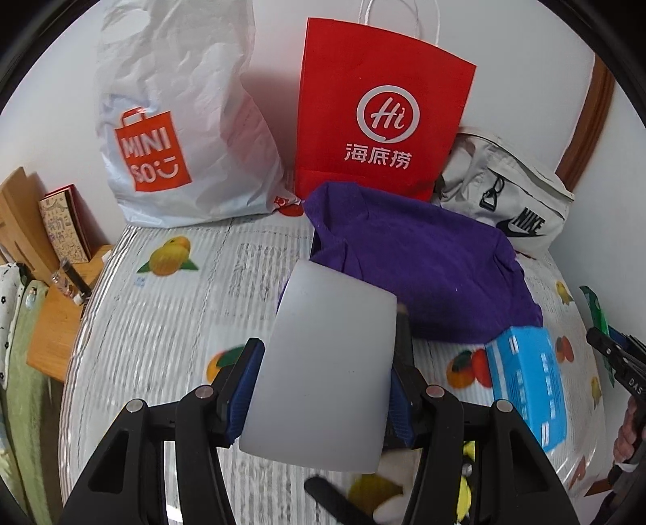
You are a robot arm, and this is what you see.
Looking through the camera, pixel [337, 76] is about 22 cm away.
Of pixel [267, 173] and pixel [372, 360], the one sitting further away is pixel [267, 173].
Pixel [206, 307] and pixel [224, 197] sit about 13 cm from each other.
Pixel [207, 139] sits 19 cm from the camera.
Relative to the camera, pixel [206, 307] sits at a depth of 24 cm.
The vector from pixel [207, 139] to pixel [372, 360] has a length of 23 cm.
